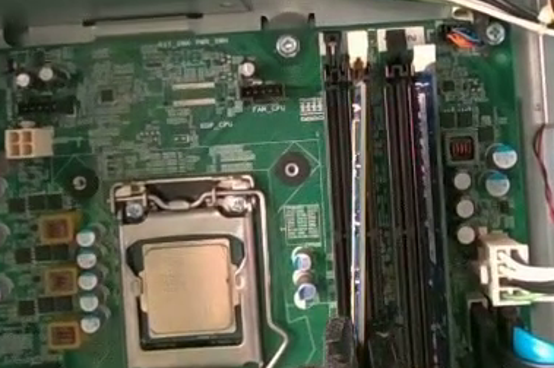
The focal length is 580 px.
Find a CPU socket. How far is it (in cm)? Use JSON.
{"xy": [190, 292], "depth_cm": 19.7}
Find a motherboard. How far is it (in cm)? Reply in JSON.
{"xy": [110, 227], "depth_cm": 20.1}
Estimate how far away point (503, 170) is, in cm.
20.0
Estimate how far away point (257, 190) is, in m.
0.203
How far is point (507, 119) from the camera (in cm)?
20.3
